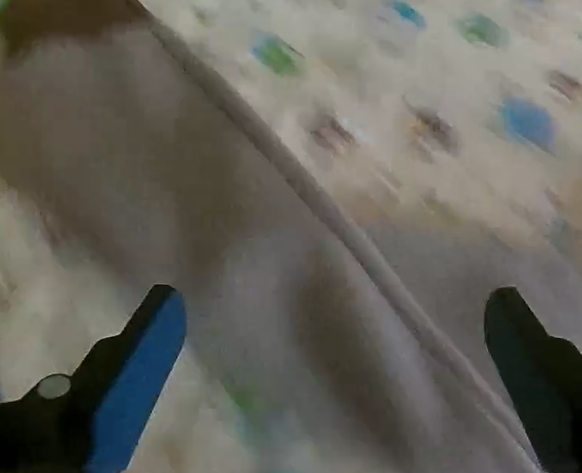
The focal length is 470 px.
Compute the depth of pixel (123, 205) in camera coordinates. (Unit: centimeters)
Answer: 17.9 centimeters.
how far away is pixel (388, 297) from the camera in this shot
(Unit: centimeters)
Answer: It's about 18.5 centimeters away.
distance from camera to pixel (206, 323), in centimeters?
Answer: About 16.8 centimeters.
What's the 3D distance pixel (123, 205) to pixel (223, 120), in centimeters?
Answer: 6.2 centimeters
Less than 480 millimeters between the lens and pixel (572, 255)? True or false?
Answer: true
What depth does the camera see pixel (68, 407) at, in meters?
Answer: Approximately 0.074 meters.
